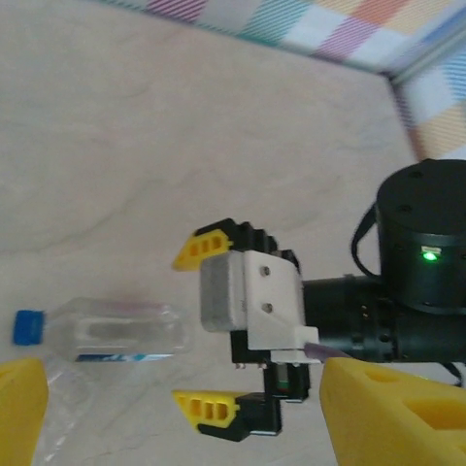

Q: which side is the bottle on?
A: left
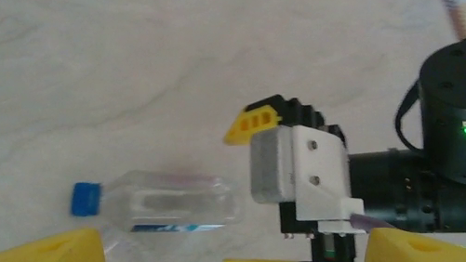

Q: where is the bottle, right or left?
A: left
